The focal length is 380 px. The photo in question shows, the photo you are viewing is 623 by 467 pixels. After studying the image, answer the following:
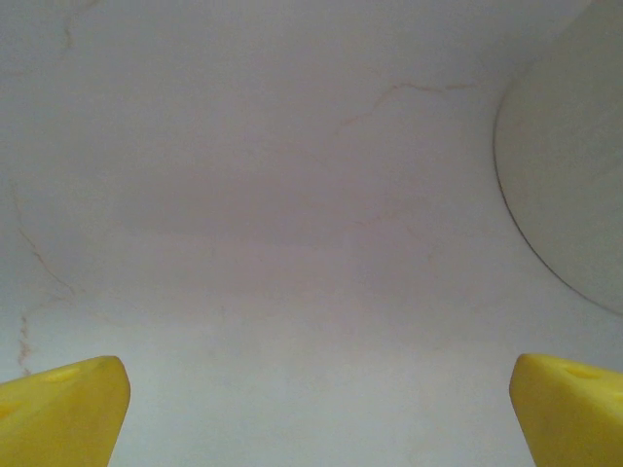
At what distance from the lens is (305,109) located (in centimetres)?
26.0

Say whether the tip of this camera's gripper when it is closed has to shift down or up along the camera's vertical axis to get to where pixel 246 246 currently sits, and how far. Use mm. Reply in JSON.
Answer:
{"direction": "up", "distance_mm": 27}

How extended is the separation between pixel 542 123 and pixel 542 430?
214 mm

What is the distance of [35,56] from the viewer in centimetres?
23.4

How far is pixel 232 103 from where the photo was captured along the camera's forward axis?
0.251 m

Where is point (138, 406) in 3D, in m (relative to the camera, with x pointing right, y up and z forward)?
(-0.089, -0.089, 0.194)

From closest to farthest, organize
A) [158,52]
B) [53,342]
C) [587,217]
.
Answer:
[53,342] → [587,217] → [158,52]

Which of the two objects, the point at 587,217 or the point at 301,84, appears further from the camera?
the point at 301,84

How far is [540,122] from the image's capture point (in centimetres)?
23.9

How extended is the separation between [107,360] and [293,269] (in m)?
0.146

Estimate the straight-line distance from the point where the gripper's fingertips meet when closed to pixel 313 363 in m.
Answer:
0.129

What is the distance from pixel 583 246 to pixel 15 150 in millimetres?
344

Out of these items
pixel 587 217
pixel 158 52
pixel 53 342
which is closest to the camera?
pixel 53 342

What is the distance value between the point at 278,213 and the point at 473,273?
133 millimetres

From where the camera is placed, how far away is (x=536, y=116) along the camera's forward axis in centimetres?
24.3

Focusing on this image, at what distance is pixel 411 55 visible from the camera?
0.291 metres

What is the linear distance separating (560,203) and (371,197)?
0.117 meters

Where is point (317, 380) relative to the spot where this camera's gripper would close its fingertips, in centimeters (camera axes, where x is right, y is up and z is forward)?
(0.2, -4.8, 12.1)

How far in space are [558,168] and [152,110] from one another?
0.253 metres

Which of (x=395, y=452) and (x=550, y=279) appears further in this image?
(x=550, y=279)

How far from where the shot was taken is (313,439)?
0.675 feet

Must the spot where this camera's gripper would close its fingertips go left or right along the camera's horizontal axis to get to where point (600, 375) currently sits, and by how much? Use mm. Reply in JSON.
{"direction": "right", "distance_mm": 57}

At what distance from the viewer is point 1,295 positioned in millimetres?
196

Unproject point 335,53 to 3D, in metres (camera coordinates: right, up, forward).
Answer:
(0.017, 0.131, 0.278)

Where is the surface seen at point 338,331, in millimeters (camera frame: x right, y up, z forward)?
(15, -58, 224)

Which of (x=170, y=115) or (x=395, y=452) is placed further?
(x=170, y=115)

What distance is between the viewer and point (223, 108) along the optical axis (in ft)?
0.816
